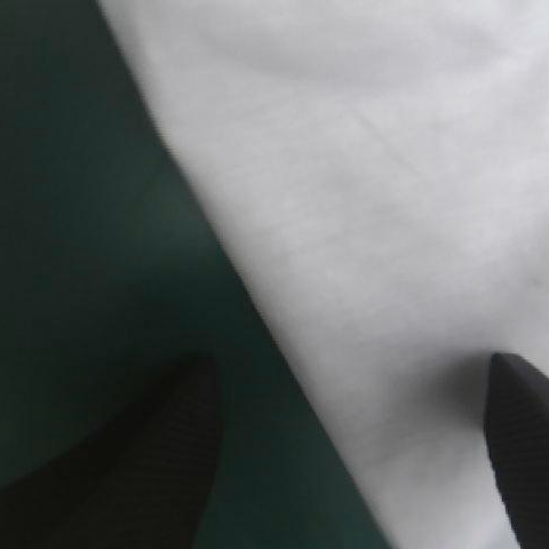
<question>Looking at the gripper, is the T-shirt at (436, 172) off to its left or its right?</question>
<answer>right</answer>
<question>What is the forward (approach-axis) distance from the jaw tips to the T-shirt at (436, 172)? Answer in centimeters. Just the number.</question>
<answer>1.2</answer>
